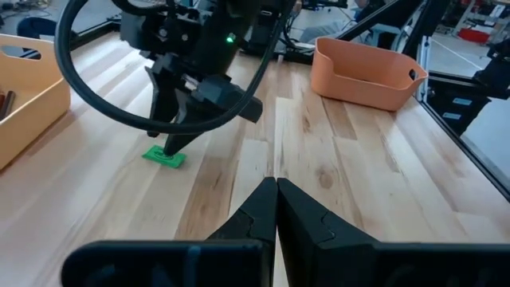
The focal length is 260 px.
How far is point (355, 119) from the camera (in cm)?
44.8
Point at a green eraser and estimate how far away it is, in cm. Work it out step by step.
Location: (154, 155)
Edge pixels: (147, 151), (182, 162)
Size in the image = sqrt((182 - 147)**2 + (162 - 151)**2) = 37 px
Actual size ~ 4.5 cm
Distance from the camera = focal length * actual size / size in the image = 260 * 4.5 / 37 = 31.6 cm
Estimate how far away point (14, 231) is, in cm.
20.9
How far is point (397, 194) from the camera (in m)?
0.314
